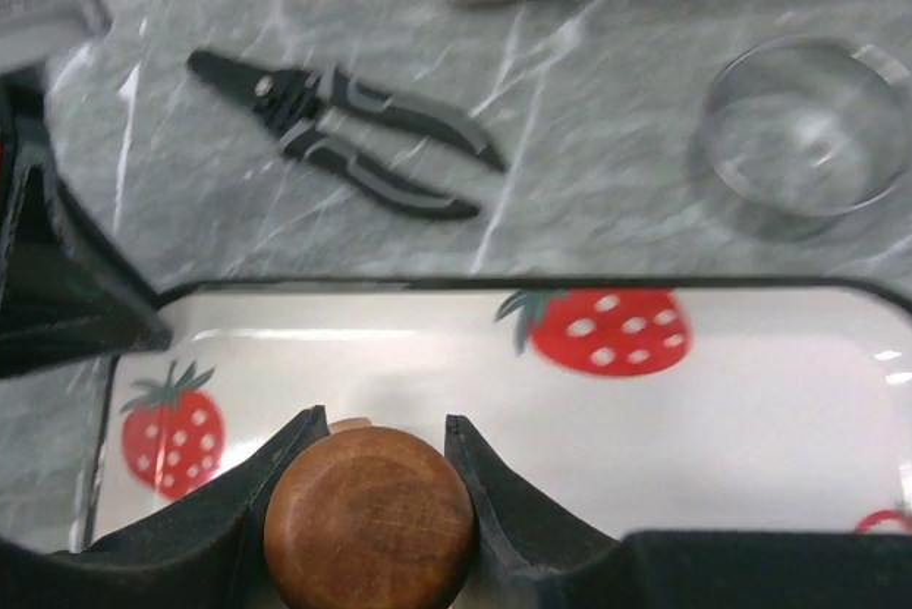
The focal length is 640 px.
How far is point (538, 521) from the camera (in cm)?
8.4
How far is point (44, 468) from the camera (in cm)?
29.6
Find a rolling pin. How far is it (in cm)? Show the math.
Location: (370, 529)
Edges: (264, 544), (467, 575)
Apparent span = √((467 - 264)² + (575 - 544)²) = 205 px
Actual span ≈ 2.8 cm
Distance = focal length × actual span / apparent span = 640 × 2.8 / 205 = 8.7 cm
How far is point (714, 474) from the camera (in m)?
0.26
